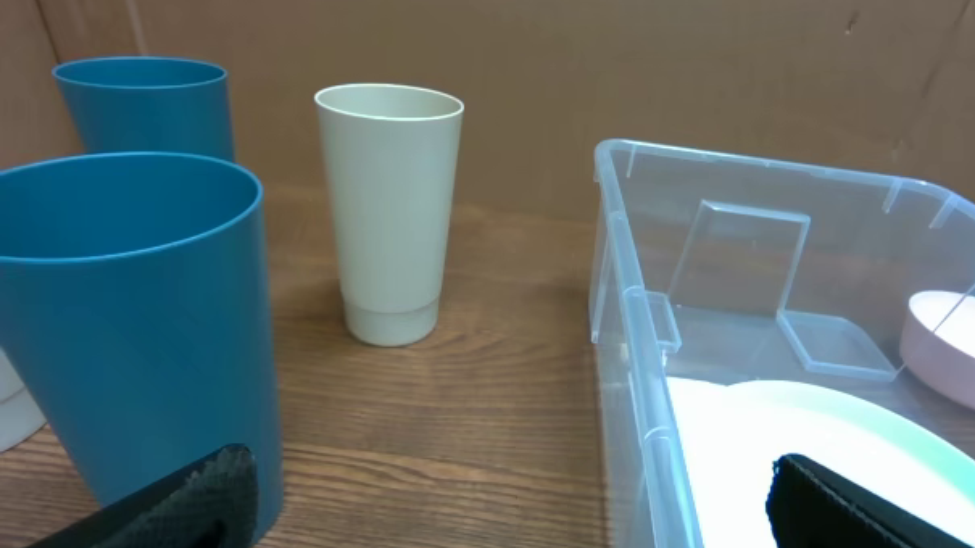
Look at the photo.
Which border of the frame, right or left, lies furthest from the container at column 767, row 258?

left

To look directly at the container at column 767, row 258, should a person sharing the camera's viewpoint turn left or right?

right

